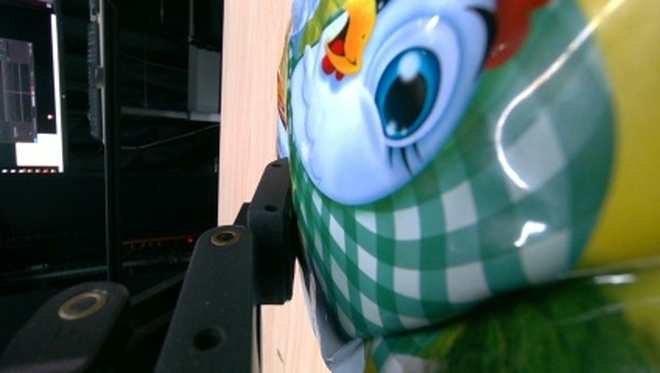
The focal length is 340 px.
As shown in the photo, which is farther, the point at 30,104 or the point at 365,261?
the point at 30,104

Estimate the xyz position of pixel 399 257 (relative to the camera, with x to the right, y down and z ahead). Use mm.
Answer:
(13, 13, 64)

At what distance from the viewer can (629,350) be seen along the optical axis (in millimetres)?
43

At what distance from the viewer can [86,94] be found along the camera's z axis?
1482 mm

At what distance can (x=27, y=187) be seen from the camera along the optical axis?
1319 mm

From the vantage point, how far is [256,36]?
0.389 metres

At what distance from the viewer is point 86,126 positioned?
1.517 metres

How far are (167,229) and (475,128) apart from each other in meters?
2.007

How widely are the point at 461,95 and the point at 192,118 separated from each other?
1686 mm

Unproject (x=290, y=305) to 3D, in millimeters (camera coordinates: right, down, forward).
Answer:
(-40, 119, 339)

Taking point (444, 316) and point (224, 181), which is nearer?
point (444, 316)

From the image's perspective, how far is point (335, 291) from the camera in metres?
0.082

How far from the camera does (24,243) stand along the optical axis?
1.436 metres

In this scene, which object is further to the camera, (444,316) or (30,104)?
(30,104)

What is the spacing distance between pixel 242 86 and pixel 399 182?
1.341 ft

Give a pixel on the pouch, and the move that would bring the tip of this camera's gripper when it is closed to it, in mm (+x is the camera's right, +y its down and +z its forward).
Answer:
(467, 193), offset (12, -6, -61)

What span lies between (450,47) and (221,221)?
49.6cm

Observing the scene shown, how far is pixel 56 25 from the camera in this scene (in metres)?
1.313
